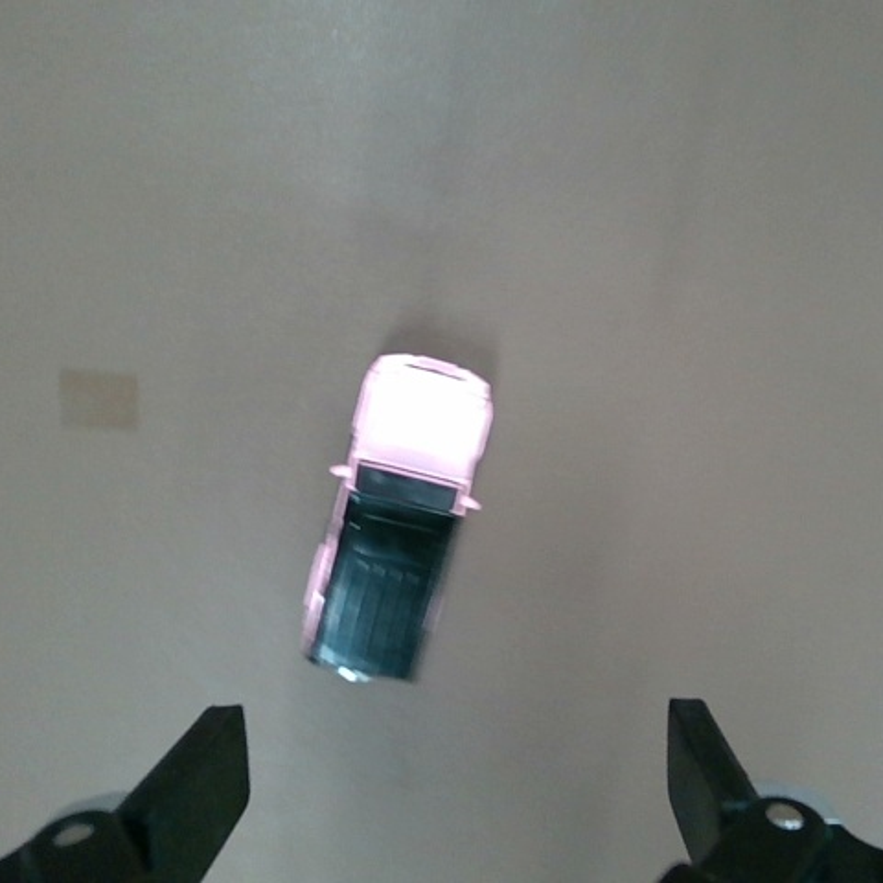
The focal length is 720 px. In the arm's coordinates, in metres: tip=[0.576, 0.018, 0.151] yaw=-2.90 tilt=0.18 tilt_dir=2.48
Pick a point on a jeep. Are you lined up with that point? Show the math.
Jeep: pixel (396, 525)
Spot straight below the gripper: (444, 544)
Gap right in the image ~ -0.017 m
Gap up in the image ~ 0.009 m
Image right, in the arm's axes = (cos(yaw), sin(yaw)) = (cos(-2.90), sin(-2.90)) = (-0.971, -0.239)
Image up, in the arm's axes = (-sin(yaw), cos(yaw)) = (0.239, -0.971)
Move = gap right * image right + gap up * image up = -0.017 * (-0.971, -0.239) + 0.009 * (0.239, -0.971) = (0.019, -0.005) m
Target = tip + move = (0.576, 0.018) + (0.019, -0.005) = (0.595, 0.013) m
Distance to move = sqrt(0.019**2 + (-0.005)**2) = 0.01965 m
Lined up (within 0.02 m)? 0.01965 < 0.02, so yes
